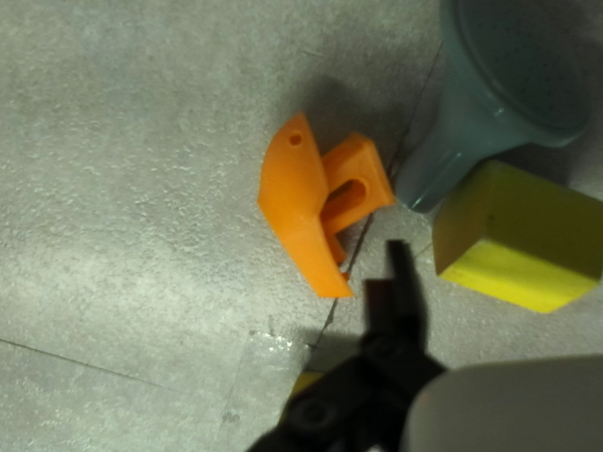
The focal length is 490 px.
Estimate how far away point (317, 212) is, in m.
0.143
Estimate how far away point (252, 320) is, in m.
0.190
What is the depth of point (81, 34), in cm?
15.3
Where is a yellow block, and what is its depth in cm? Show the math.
Location: (524, 233)
Endpoints: (499, 299), (543, 179)
Apparent span = √((543 − 499)² + (299 − 179)²) = 128 px
True span ≈ 3.9 cm
Depth = focal length × true span / apparent span = 490 × 3.9 / 128 = 14.9 cm
